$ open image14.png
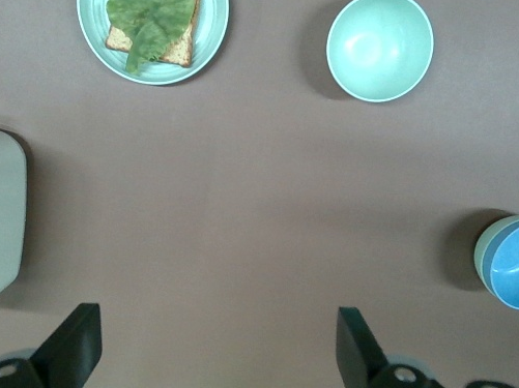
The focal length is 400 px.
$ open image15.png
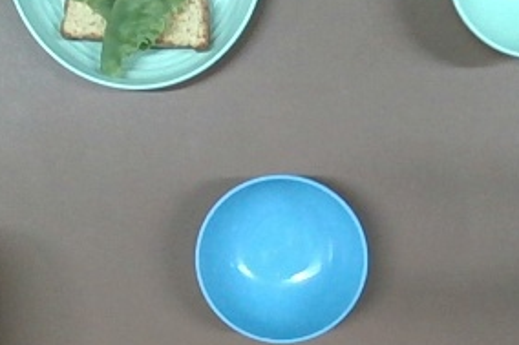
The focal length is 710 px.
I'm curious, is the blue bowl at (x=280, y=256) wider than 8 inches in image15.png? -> no
